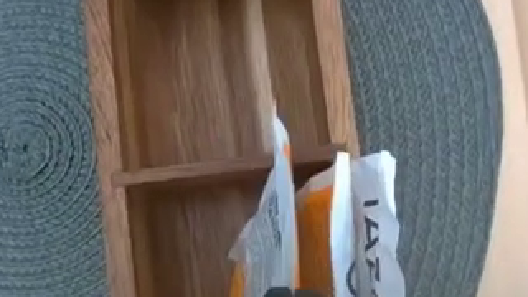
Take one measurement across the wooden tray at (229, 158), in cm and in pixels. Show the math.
Physical size ~ 7.7 cm
Edges: (99, 171), (356, 147)
Apparent size = sqrt((356 - 99)**2 + (171 - 147)**2) = 258 px
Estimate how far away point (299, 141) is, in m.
0.20
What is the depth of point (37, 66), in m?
0.22
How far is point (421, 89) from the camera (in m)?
0.20
